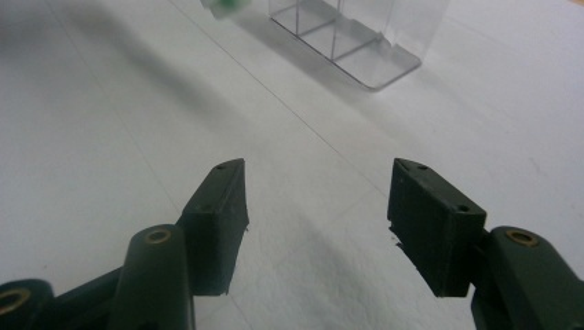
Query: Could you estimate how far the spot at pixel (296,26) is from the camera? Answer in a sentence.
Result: From the viewpoint of this photo, the spot at pixel (296,26) is 0.240 metres away.
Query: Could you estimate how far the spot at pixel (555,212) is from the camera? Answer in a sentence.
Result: From the viewpoint of this photo, the spot at pixel (555,212) is 0.158 metres away.
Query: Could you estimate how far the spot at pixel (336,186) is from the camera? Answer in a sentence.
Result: From the viewpoint of this photo, the spot at pixel (336,186) is 0.166 metres away.
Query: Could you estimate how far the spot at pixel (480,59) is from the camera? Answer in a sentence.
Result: From the viewpoint of this photo, the spot at pixel (480,59) is 0.230 metres away.
